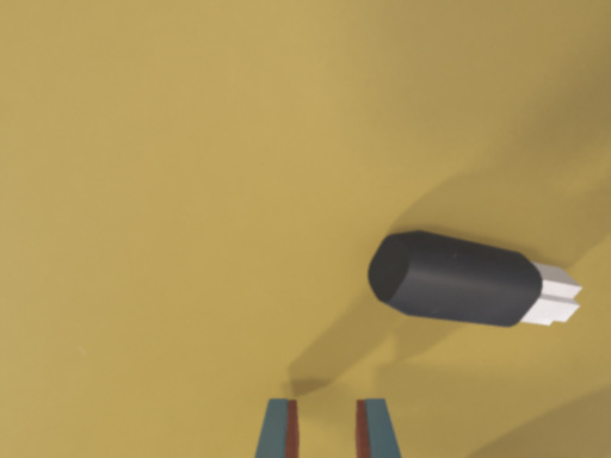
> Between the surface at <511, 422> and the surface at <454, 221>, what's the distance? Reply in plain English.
Around 10.0 cm.
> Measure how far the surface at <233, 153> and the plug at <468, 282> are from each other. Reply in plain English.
About 4.8 cm.
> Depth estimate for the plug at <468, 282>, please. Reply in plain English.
Its depth is about 8.3 cm.
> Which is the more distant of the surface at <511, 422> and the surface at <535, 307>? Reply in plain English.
The surface at <511, 422> is deeper.
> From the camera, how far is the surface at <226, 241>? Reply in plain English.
Depth: 8.0 cm.
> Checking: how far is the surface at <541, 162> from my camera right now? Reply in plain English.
About 8.9 cm.
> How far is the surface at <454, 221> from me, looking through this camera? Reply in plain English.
The camera is 9.2 cm from the surface at <454, 221>.
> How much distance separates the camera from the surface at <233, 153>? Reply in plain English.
Depth: 7.1 cm.
